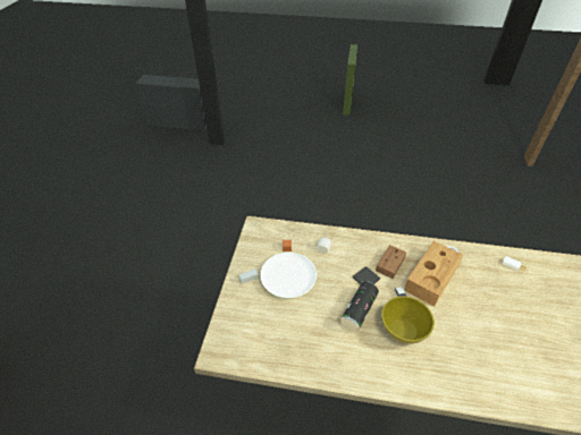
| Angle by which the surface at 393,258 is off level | 2 degrees |
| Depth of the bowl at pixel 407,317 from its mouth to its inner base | 6 centimeters |
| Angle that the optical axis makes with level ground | 45 degrees |
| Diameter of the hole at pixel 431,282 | 4 centimeters |
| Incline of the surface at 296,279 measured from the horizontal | 0 degrees |
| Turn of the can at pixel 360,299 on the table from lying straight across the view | 59 degrees |
